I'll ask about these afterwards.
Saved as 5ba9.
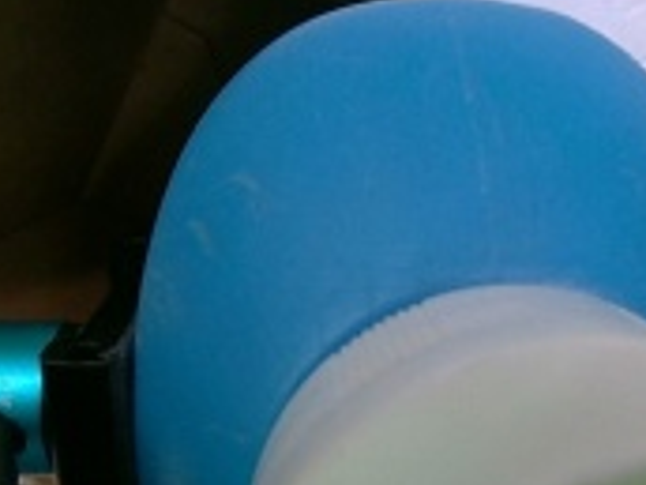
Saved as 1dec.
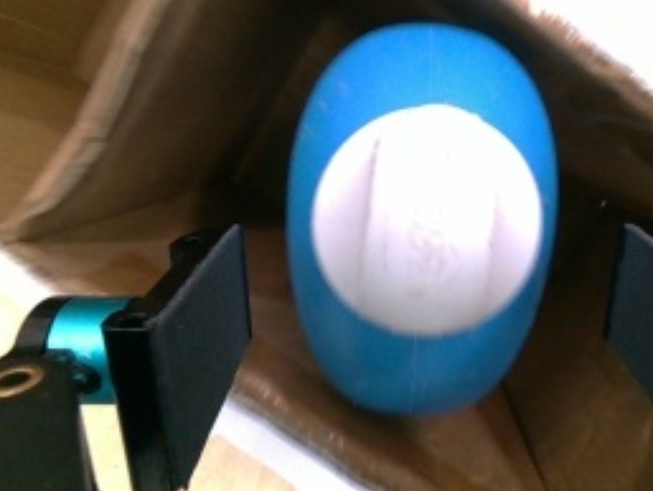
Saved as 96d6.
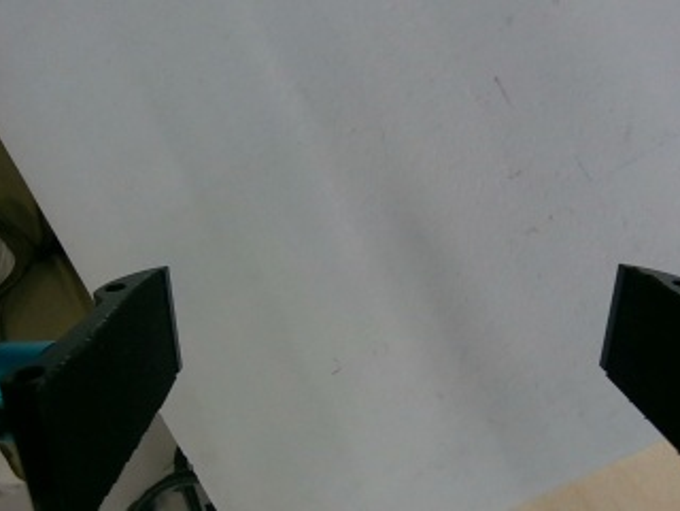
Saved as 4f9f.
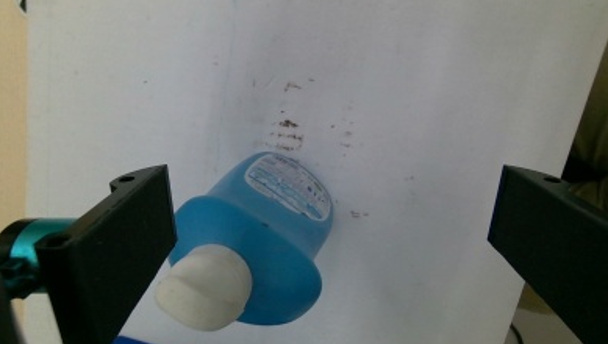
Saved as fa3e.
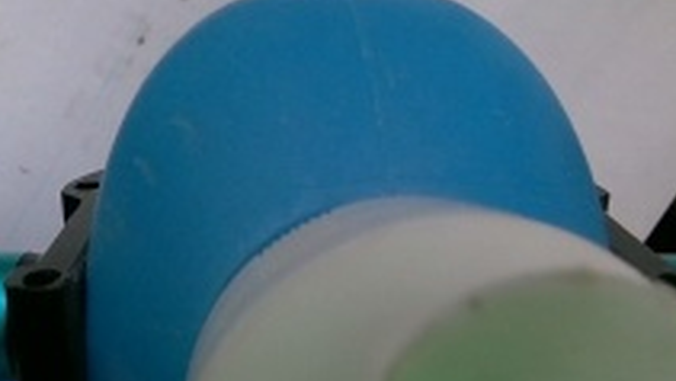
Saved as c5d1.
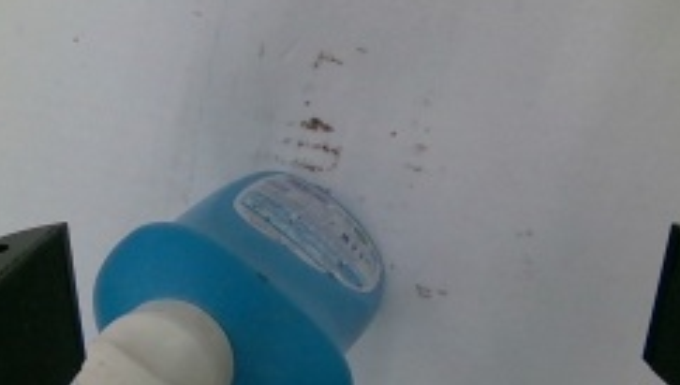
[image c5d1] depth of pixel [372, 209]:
320 millimeters
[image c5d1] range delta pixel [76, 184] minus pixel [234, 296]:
182 millimeters
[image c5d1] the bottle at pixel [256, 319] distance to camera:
160 millimeters
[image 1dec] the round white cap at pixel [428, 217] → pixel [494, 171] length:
14 millimeters
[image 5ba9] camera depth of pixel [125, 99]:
274 millimeters
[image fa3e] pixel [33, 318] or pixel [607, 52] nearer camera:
pixel [33, 318]
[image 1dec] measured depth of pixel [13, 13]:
226 millimeters
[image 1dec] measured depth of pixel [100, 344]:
78 millimeters
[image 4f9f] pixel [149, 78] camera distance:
316 millimeters
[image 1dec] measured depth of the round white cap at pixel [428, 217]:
99 millimeters
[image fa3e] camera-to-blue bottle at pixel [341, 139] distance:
81 millimeters
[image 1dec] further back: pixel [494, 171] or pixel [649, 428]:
pixel [649, 428]
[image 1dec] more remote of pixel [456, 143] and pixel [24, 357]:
pixel [456, 143]
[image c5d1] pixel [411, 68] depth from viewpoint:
310 millimeters
